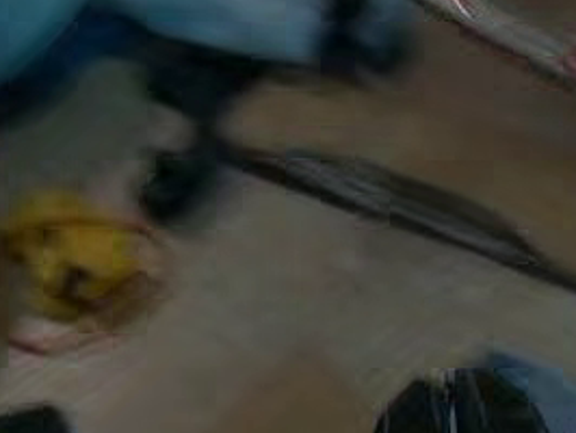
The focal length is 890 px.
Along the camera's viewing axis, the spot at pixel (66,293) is 23.3 centimetres out.
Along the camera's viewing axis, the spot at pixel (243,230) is 24.3 centimetres out.
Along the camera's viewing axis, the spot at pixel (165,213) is 24.9 centimetres out.
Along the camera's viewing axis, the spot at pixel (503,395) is 9.3 centimetres out.
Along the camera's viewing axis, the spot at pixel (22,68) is 28.6 centimetres out.
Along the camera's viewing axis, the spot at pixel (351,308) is 22.1 centimetres out.
